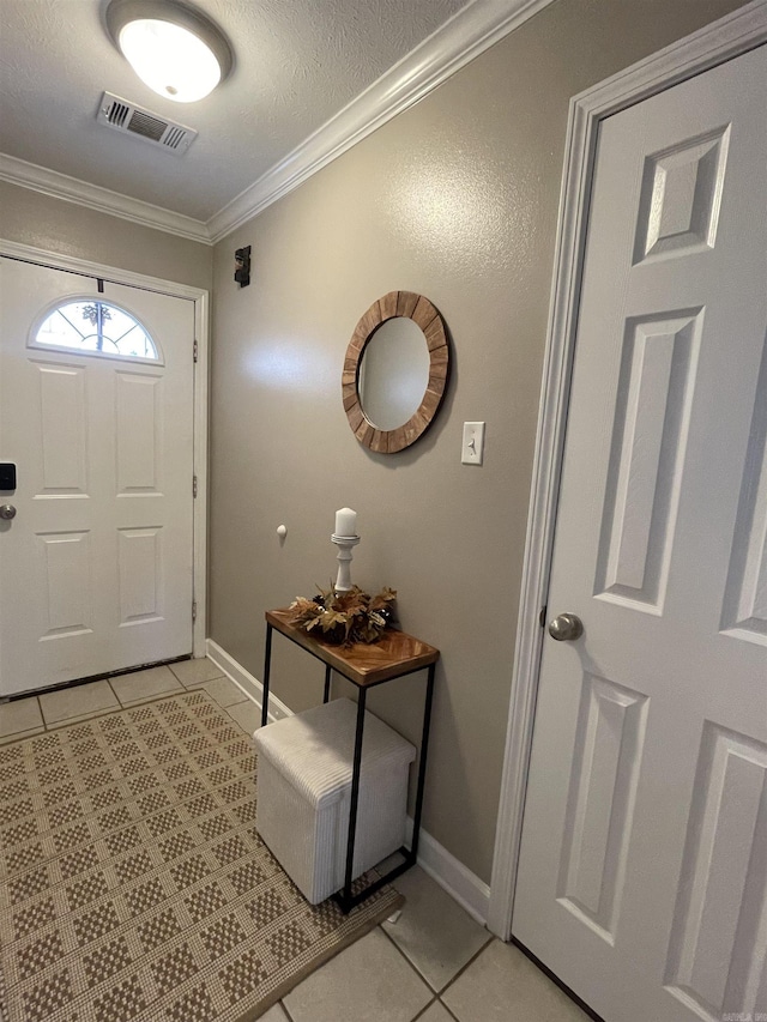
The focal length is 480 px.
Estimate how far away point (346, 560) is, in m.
1.647
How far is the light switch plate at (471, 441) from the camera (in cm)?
134.6
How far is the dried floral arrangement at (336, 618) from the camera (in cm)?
151.8
